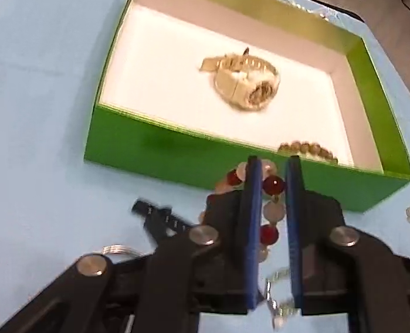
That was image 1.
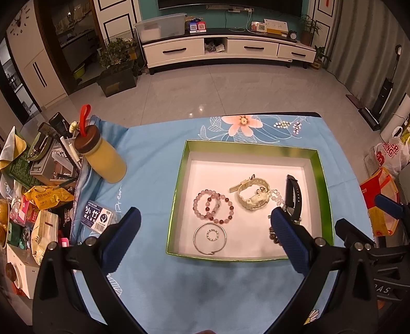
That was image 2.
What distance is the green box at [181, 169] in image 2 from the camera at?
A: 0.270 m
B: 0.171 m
A

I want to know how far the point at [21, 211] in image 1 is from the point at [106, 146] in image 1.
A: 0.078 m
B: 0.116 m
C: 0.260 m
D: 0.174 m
A

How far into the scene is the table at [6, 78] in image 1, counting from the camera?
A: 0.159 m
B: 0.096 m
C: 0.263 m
C

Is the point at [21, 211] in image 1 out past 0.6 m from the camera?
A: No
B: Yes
A

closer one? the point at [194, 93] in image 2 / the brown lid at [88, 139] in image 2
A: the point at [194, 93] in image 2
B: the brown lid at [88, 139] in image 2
B

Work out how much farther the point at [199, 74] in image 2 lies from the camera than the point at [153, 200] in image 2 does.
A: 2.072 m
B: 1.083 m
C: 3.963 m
B

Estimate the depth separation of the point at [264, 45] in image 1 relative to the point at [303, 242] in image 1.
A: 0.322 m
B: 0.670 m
A

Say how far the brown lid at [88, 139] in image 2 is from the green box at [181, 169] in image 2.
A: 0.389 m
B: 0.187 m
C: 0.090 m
B

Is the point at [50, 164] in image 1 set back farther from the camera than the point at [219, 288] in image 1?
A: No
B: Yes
B

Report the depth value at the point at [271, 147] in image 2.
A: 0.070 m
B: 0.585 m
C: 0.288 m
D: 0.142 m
C

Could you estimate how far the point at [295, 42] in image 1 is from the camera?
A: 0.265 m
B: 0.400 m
B

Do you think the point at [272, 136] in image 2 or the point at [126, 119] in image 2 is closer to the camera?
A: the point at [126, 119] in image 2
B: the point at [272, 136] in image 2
B

